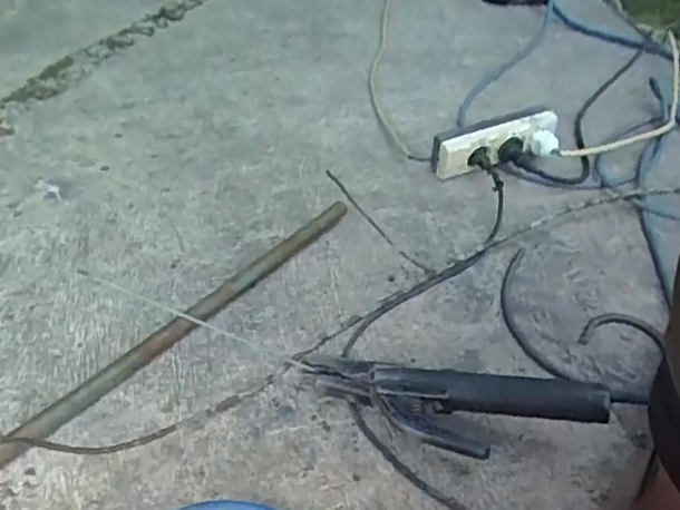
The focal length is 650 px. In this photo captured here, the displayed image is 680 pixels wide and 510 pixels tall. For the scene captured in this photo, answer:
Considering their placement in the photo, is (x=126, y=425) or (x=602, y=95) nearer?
(x=126, y=425)

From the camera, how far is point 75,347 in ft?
2.183

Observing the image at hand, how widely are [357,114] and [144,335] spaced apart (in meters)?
0.590

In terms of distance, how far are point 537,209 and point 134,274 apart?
21.20 inches

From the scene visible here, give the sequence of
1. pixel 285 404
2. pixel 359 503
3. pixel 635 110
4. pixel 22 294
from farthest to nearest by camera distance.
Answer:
pixel 635 110 → pixel 22 294 → pixel 285 404 → pixel 359 503

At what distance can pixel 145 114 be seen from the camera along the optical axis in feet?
3.267

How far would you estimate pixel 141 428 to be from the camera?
1.954ft

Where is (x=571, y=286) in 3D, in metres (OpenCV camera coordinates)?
(0.280, 0.038, 0.789)

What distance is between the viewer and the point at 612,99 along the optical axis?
1242 mm

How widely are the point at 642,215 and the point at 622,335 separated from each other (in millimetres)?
256

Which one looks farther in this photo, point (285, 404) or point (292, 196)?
point (292, 196)

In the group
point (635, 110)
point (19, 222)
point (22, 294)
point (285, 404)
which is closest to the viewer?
point (285, 404)

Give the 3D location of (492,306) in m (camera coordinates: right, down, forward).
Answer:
(0.177, 0.060, 0.758)

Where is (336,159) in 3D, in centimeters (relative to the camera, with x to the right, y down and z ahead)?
(-0.6, -14.9, 102.1)

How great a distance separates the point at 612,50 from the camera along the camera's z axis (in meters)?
1.391

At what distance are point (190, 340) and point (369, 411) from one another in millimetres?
201

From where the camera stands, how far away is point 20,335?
0.674 m

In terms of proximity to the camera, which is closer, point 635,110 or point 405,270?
point 405,270

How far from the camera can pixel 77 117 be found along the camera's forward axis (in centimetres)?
99.5

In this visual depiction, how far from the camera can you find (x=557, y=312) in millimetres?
751

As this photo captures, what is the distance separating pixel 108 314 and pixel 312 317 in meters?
0.221

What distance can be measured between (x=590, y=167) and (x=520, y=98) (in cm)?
28.1

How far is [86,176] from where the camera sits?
2.931 feet
